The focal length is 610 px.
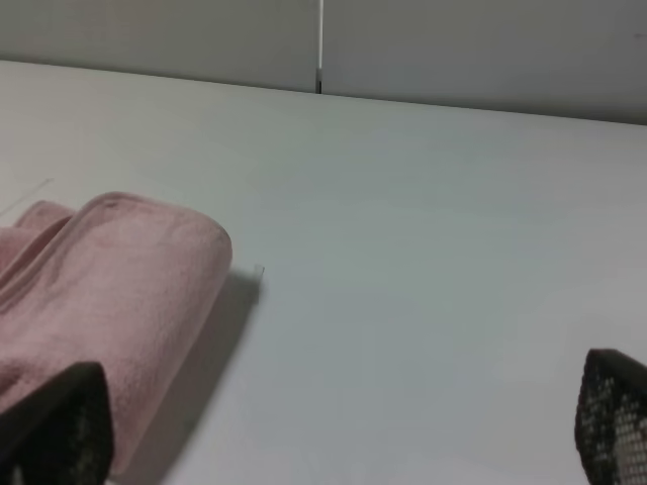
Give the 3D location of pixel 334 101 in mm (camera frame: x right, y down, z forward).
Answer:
(10, -152, 656)

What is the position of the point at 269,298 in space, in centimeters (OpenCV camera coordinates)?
(-4.2, 4.1, 47.0)

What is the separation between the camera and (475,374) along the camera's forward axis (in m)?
0.432

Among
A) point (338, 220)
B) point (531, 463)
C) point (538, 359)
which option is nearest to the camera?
point (531, 463)

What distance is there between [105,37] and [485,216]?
1.430ft

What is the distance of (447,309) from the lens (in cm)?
47.0

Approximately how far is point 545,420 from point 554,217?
203 millimetres

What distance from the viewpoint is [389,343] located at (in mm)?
447

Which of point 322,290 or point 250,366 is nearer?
point 250,366

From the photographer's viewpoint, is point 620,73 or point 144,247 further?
point 620,73

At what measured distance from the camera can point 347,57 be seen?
63.5 cm

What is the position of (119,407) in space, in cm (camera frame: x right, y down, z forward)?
(-11.4, 9.0, 34.4)

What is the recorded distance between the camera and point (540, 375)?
1.422ft

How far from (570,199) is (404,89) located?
0.207 meters

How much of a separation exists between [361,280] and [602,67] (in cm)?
33.9

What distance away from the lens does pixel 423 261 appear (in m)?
0.503

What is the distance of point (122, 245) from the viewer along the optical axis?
0.430m

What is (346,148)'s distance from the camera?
601 millimetres

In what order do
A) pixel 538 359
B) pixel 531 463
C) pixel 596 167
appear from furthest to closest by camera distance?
1. pixel 596 167
2. pixel 538 359
3. pixel 531 463

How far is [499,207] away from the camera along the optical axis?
551 mm

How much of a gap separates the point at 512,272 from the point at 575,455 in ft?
0.504

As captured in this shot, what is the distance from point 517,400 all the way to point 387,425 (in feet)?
0.300

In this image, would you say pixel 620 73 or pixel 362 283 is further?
pixel 620 73
